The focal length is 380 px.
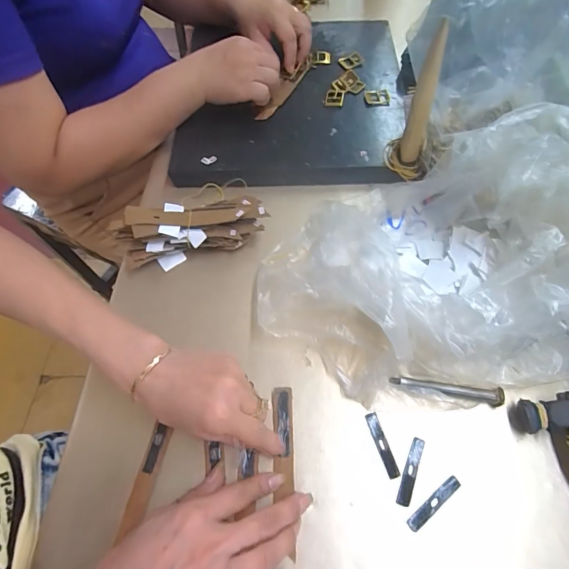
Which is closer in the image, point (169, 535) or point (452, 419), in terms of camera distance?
point (169, 535)

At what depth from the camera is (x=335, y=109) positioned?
1.577ft

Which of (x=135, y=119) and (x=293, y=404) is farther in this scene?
(x=135, y=119)

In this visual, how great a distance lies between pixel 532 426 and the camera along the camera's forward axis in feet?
0.99

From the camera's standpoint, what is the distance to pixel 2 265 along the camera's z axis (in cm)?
31.1

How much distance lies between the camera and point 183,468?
0.35m

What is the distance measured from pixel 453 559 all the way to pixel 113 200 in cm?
58.6

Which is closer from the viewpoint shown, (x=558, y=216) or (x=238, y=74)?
(x=558, y=216)

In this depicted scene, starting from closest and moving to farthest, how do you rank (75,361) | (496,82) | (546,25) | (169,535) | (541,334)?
(169,535)
(541,334)
(546,25)
(496,82)
(75,361)

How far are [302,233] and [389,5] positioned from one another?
516 mm

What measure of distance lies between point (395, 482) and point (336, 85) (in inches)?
18.28

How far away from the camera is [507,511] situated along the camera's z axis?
0.951 ft

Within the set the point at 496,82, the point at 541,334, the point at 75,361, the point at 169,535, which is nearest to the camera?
the point at 169,535

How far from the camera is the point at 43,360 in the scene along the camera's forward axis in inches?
43.43

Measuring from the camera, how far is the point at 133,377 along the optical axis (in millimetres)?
303

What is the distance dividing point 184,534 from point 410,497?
0.17 meters

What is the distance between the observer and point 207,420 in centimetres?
27.2

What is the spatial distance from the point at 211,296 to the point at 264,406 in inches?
5.52

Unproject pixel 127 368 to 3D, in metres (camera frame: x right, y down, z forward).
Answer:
(-0.124, 0.066, 0.305)

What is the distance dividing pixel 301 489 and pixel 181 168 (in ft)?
1.18

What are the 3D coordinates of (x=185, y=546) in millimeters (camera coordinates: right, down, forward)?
(-62, 166, 244)

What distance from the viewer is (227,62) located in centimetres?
42.9

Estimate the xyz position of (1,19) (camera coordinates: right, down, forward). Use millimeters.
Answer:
(-253, -238, 349)
